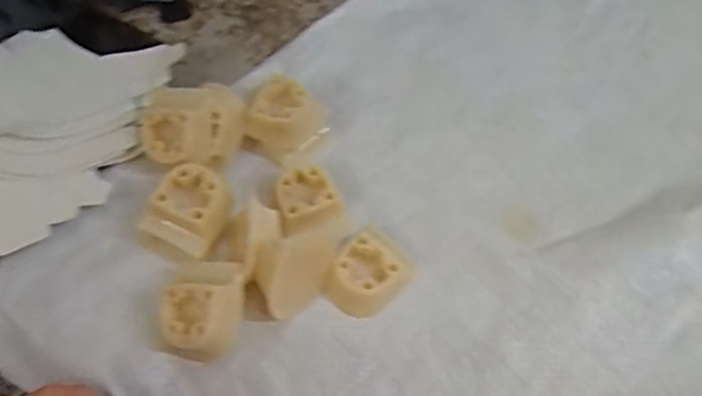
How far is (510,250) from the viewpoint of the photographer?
0.320 metres

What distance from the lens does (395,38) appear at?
387 millimetres

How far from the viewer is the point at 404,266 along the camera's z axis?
1.003ft

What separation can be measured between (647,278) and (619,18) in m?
0.195

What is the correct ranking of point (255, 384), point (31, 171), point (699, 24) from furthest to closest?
point (699, 24) → point (31, 171) → point (255, 384)

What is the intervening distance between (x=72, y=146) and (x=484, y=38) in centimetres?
26.3

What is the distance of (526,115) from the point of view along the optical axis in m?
0.360

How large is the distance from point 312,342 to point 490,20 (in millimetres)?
245

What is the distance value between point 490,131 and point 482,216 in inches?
2.25

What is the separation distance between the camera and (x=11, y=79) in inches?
13.95

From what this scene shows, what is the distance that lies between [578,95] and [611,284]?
12.7 cm

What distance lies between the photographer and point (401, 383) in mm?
285

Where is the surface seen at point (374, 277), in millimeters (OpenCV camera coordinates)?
(12, 40, 295)

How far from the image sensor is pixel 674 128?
0.362m

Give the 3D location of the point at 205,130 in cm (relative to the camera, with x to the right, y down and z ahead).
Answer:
(-7.9, -3.6, 32.0)

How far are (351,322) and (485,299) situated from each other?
71 mm

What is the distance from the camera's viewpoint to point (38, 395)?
216 mm

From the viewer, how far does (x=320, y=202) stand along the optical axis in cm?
31.6

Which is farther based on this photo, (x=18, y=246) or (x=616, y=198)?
(x=616, y=198)

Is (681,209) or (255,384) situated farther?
(681,209)

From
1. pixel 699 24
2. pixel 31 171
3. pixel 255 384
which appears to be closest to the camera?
pixel 255 384

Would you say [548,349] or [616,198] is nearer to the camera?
[548,349]

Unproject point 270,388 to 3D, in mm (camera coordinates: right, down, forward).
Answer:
(-38, 91, 280)
